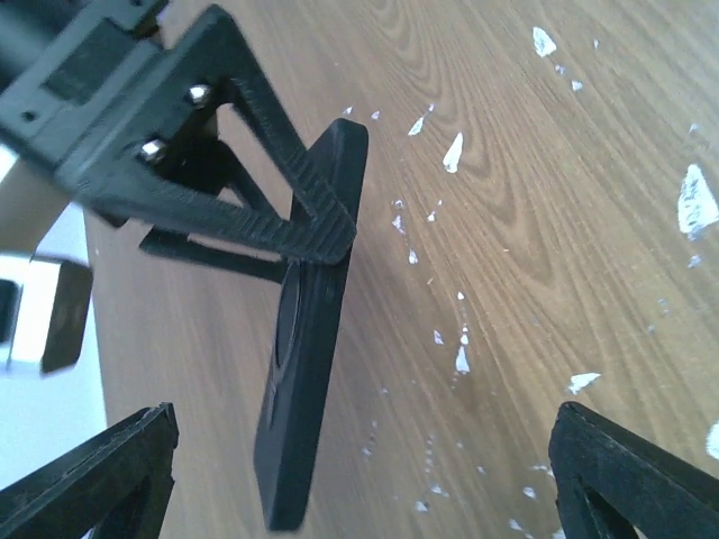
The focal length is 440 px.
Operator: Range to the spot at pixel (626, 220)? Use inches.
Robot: Around 7.6 in.
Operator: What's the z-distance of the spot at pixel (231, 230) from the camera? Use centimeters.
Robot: 13.7 cm.
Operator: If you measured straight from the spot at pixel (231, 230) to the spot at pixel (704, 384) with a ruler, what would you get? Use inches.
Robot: Roughly 7.3 in in a straight line.
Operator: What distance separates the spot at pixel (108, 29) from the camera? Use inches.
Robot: Close to 4.9 in.
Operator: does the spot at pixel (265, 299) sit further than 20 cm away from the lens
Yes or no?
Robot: Yes.
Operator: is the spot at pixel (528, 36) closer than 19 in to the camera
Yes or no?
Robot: Yes.
